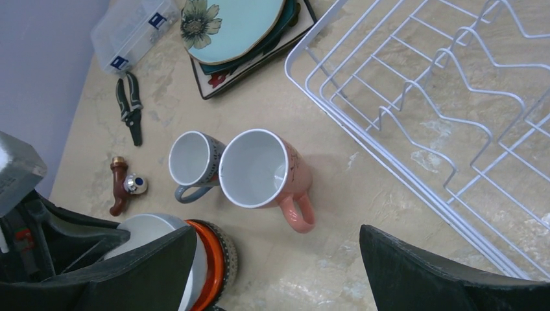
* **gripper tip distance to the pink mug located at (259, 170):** 21 centimetres
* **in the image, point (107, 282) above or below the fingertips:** below
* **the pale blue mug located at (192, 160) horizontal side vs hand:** left
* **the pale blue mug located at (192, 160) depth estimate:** 38 centimetres
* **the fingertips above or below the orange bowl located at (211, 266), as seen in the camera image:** above
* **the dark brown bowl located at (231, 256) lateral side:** left
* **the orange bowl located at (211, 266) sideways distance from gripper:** left by 7 centimetres
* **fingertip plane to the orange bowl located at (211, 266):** 7 centimetres
